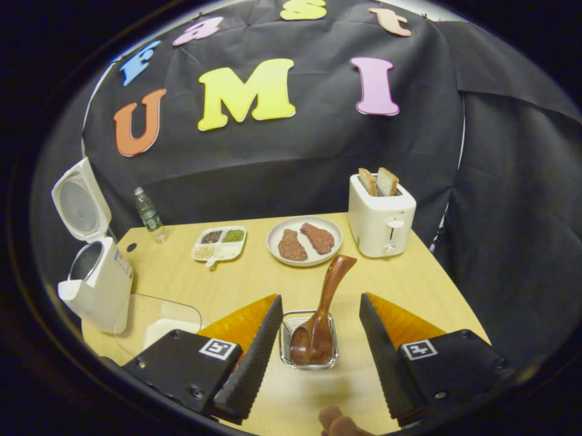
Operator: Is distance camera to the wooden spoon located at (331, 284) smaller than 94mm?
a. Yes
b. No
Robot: b.
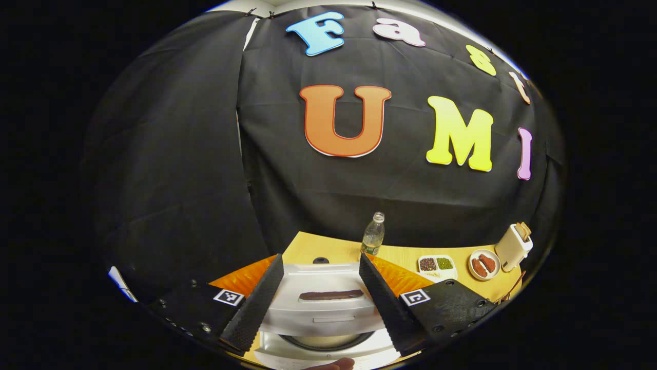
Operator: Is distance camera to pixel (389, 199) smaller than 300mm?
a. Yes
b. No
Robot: b.
